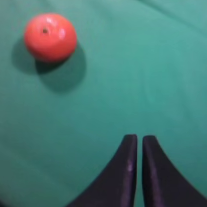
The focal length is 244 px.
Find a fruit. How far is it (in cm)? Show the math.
Location: (50, 37)
Endpoints: (50, 13), (50, 62)
Size in pixels = 62 − 13 = 49 px
Actual size ≈ 7.2 cm
Distance = focal length × actual size / size in pixels = 244 × 7.2 / 49 = 35.9 cm
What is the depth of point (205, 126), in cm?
37.6
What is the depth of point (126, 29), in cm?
41.1
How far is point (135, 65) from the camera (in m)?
0.40
